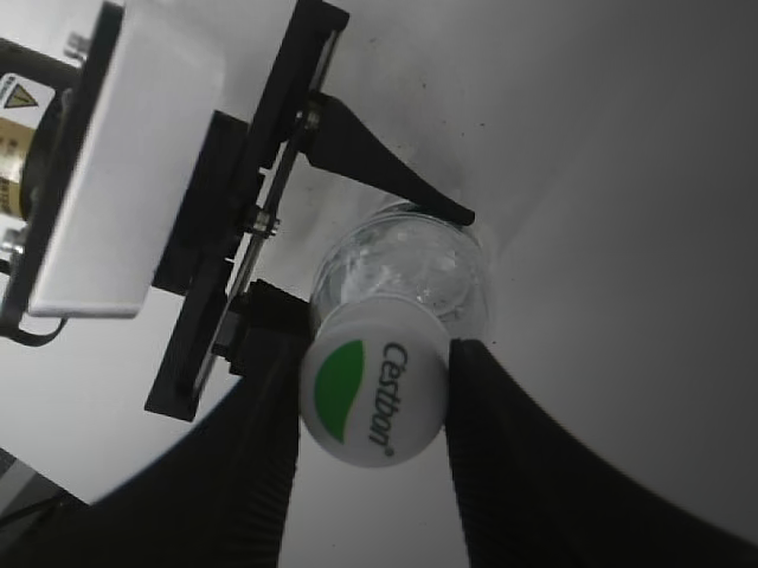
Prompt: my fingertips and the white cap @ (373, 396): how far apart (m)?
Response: 0.008 metres

